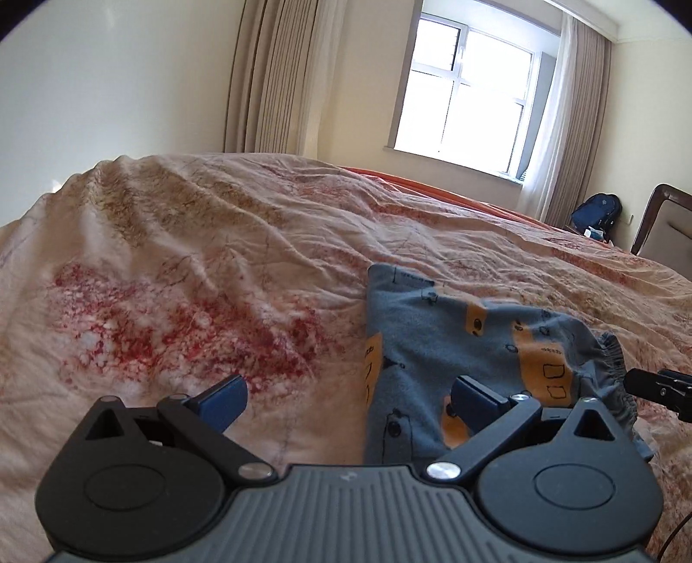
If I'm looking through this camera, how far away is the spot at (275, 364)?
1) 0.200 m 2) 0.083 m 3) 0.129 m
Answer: 1)
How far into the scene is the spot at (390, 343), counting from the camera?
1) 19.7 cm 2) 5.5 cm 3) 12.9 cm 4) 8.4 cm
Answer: 1)
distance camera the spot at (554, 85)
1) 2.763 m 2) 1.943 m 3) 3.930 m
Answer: 2)
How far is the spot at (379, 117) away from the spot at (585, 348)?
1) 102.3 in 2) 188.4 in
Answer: 1)
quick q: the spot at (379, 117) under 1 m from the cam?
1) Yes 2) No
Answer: 2)
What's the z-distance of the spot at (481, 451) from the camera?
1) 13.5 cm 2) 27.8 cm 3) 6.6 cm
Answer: 3)
